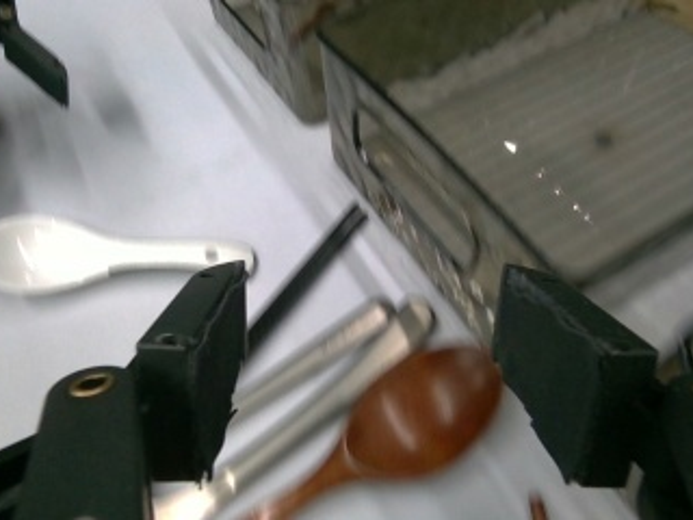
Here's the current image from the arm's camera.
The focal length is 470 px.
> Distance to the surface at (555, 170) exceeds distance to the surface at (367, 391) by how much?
6.5 cm.
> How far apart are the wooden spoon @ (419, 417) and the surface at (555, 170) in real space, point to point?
15.4 cm.
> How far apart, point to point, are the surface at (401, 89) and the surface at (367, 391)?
16.5 cm.
